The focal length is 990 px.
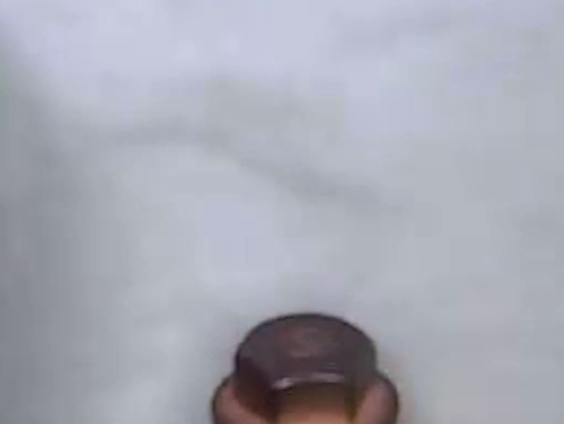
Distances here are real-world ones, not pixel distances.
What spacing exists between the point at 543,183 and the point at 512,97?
0.039ft

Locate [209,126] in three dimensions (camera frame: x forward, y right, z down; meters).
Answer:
(0.131, -0.009, -0.011)

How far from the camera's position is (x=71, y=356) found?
0.143m

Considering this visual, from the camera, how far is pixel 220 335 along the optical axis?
13.9 cm

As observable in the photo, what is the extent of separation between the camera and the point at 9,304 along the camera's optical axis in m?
0.142

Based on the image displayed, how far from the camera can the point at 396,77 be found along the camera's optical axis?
126 mm

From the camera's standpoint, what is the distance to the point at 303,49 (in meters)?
0.127

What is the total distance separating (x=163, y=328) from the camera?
0.139 m

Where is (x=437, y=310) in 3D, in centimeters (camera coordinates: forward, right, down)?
(13.3, 2.1, 1.3)

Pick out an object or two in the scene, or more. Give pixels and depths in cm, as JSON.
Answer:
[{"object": "copper bolt", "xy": [306, 407], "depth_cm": 11.5}]

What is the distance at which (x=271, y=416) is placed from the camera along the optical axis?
116mm

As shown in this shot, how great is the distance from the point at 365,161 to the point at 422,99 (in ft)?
0.036

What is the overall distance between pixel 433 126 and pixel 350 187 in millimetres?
14

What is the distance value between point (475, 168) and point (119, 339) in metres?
0.055

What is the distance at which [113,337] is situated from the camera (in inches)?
5.54
